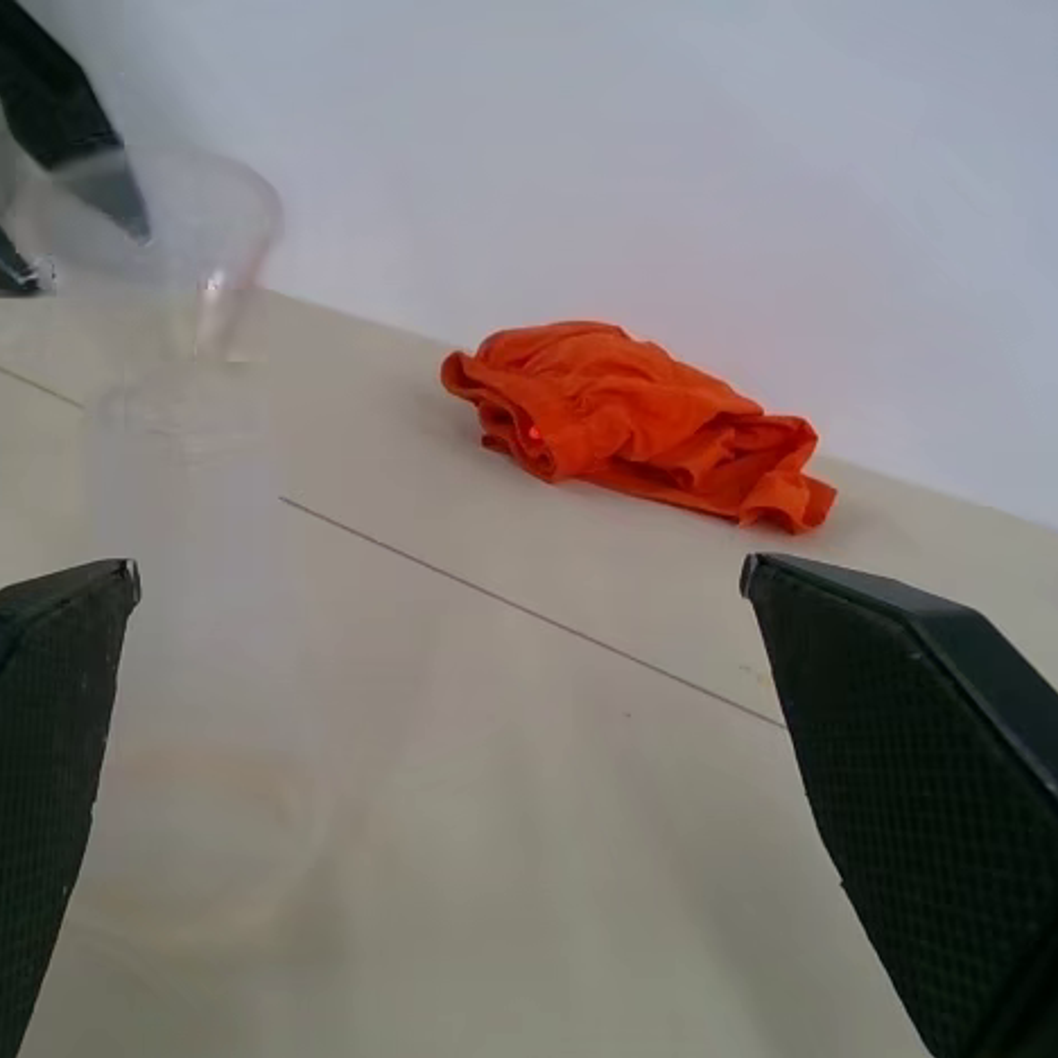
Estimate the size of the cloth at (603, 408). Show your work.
True size ≈ 25.2 cm
Endpoints: (441, 373), (810, 454)
Apparent size = √((810 − 441)² + (454 − 373)²) = 378 px
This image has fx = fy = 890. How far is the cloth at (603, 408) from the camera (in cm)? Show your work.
Distance = focal length × true size ÷ apparent size = 890 × 25.2 ÷ 378 = 59.3 cm
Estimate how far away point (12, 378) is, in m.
0.594
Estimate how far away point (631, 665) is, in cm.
37.1
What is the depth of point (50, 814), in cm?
7.5
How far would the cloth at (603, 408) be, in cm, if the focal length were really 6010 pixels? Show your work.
Distance = focal length × true size ÷ apparent size = 6010 × 25.2 ÷ 378 = 400.7 cm
